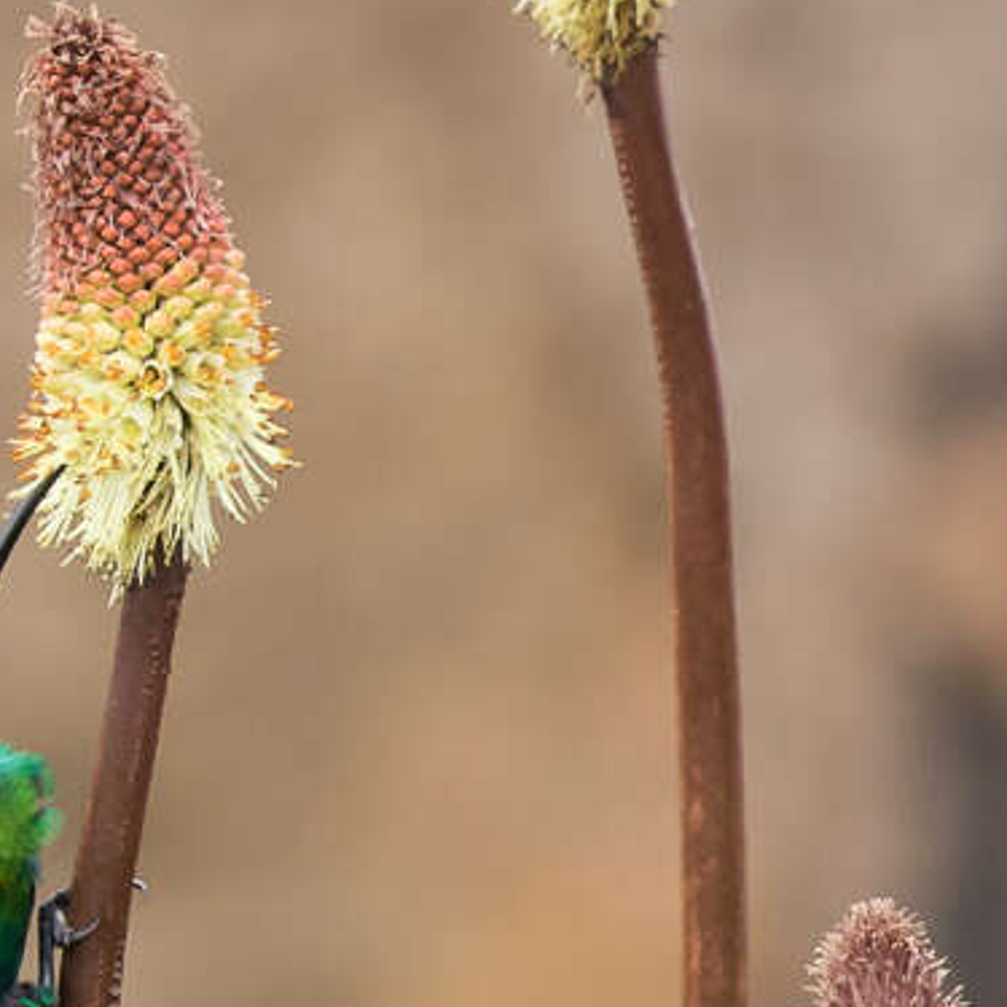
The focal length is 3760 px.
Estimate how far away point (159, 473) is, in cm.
53.2
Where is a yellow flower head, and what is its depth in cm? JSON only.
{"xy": [138, 318], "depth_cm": 53.0}
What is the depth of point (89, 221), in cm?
52.8
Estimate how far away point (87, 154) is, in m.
0.522
